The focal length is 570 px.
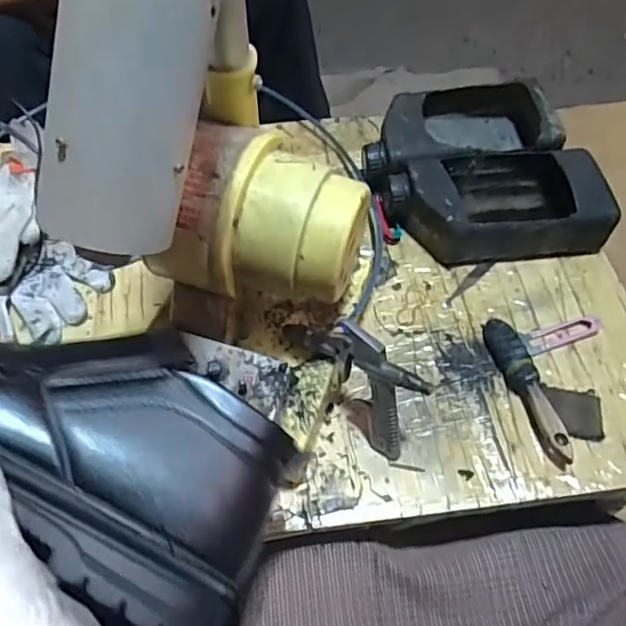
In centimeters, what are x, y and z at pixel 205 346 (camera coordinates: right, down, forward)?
(-8.7, 2.7, 46.4)

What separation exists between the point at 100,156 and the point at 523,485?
420mm

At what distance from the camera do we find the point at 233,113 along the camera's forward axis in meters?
0.400

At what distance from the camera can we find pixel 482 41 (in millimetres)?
1830

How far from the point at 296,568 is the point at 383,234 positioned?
0.351 metres

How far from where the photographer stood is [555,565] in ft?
1.659

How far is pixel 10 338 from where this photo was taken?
55.2cm

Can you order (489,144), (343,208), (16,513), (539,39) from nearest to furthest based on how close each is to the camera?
(16,513) → (343,208) → (489,144) → (539,39)

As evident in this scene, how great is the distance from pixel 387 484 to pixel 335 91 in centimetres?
128.9

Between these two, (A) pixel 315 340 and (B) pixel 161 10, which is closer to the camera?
(B) pixel 161 10

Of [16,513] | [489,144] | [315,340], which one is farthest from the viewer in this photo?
[489,144]

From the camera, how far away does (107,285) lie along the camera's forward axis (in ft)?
1.946

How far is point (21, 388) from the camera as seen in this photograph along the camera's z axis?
0.985 feet

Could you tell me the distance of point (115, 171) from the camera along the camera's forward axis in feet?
0.814

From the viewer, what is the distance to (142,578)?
0.278 meters

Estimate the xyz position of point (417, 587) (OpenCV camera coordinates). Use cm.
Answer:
(8.9, 23.4, 48.7)

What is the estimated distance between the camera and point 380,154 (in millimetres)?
637

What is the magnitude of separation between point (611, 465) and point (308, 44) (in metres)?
1.005

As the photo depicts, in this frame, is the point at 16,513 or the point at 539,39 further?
the point at 539,39

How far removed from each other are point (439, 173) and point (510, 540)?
0.371 m

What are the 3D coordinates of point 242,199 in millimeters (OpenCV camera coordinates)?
(-47, -75, 378)

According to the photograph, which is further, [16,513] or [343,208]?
[343,208]
